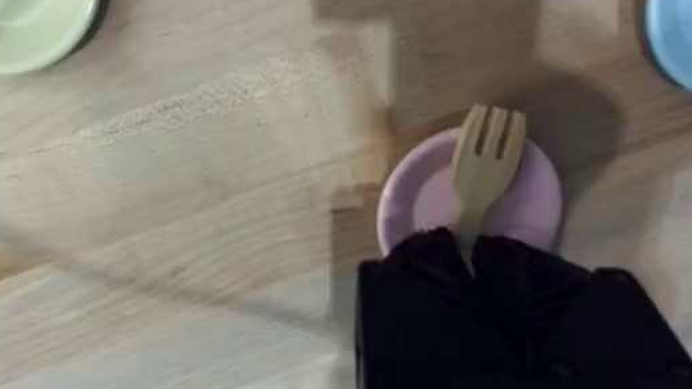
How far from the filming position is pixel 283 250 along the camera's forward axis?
0.218 m

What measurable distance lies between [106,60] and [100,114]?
0.068ft

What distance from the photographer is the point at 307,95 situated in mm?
198

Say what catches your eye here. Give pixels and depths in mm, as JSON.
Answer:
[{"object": "pink plate", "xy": [423, 195], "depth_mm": 207}]

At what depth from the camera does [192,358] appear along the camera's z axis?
231 mm

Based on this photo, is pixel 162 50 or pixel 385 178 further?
pixel 385 178

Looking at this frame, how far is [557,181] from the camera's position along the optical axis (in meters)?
0.206

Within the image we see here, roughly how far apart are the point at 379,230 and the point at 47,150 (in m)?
0.137

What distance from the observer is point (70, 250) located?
0.688 feet

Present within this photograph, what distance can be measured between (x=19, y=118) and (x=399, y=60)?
14.9 centimetres

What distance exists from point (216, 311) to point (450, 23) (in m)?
0.159

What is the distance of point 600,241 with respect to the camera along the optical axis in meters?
0.229

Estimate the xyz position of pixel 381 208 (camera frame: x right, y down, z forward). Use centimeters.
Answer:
(1.5, 0.6, 20.5)

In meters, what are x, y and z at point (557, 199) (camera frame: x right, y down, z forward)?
(0.091, 0.002, 0.211)

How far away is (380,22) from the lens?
19.2 centimetres

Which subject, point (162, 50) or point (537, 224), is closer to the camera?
point (162, 50)

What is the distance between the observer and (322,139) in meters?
0.204
